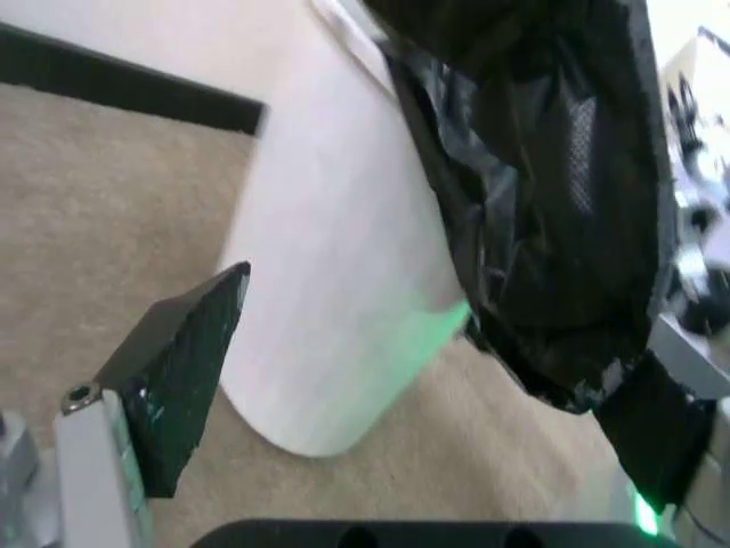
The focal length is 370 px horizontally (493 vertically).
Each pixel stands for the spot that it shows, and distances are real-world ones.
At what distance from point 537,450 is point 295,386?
51.1 centimetres

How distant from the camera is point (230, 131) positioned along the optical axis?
65.0cm

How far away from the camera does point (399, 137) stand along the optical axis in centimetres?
21.4

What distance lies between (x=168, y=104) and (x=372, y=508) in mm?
507

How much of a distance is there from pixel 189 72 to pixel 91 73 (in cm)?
12.9

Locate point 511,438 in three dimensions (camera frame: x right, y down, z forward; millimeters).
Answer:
(245, 201, 611)

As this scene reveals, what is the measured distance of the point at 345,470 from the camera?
380 millimetres

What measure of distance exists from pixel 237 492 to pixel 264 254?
0.15 meters

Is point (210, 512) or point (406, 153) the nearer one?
point (406, 153)

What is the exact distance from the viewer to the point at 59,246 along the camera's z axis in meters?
0.34

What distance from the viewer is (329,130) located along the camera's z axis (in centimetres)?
23.2

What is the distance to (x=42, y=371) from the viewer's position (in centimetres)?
27.8

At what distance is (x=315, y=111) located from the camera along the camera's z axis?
236 millimetres

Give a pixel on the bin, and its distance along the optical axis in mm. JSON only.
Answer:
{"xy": [342, 287], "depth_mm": 264}

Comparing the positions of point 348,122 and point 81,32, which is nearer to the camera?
point 348,122

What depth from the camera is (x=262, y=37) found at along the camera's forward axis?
1.962 ft

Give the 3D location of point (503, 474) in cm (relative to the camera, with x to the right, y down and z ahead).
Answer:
(20.6, 21.8, 54.3)
